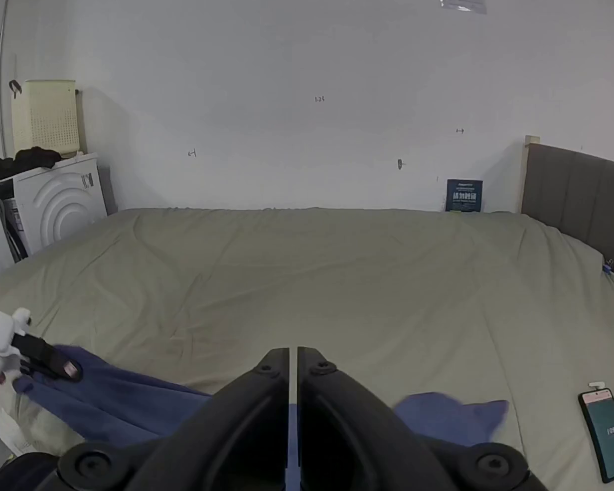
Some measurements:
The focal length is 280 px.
how far away is pixel (258,85) from the camera in this shot
I need it in cm. No need to be exact.
Around 110 cm.

Which is the far one, pixel (144,294) or pixel (451,201)?
I think pixel (451,201).

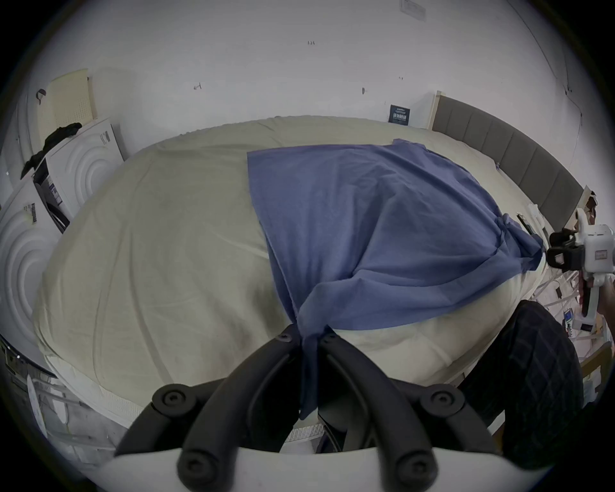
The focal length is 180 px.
how far away is pixel (293,230) from the camera in this shot
I need it in cm. No need to be exact.
Around 22 cm.

Which is the far one, pixel (201,364) or pixel (329,200)?
I think pixel (329,200).

